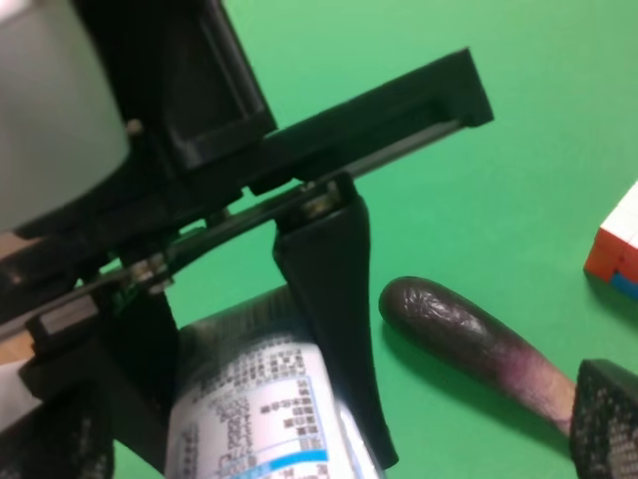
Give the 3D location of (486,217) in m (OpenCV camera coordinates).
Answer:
(0.105, -0.015, 0.387)

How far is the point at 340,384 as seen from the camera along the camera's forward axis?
5.52 inches

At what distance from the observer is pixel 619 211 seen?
1.024 ft

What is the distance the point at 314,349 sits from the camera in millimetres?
140

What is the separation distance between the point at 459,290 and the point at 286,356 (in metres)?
0.252

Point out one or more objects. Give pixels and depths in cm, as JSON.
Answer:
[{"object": "colourful cube", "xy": [618, 244], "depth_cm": 31.2}, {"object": "carton", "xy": [249, 413], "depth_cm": 12.2}]

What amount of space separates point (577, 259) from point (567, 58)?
6.14 inches

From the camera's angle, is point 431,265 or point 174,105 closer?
point 174,105

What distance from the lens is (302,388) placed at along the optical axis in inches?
5.00

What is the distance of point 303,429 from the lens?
117mm

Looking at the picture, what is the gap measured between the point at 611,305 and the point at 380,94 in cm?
28.1

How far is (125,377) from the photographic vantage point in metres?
0.138

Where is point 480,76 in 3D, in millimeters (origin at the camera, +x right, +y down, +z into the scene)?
(115, -118, 440)

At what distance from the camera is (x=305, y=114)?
463 millimetres

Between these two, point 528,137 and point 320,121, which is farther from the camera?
point 528,137

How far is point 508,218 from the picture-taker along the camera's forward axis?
384 mm
